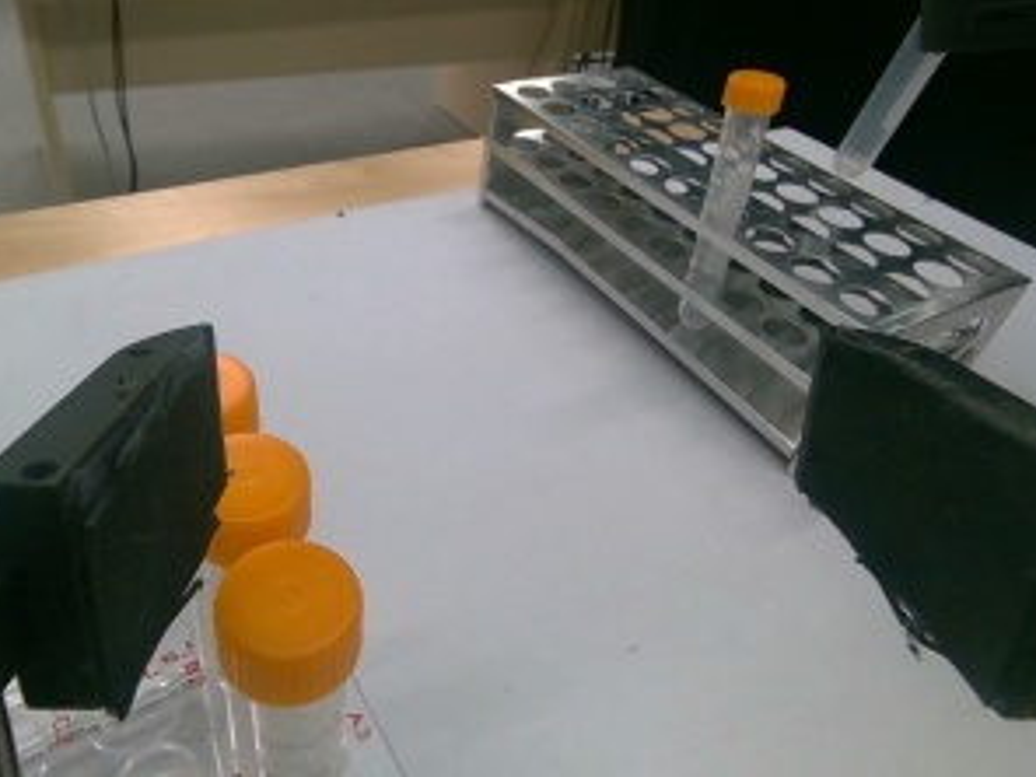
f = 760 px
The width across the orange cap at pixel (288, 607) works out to 19mm.
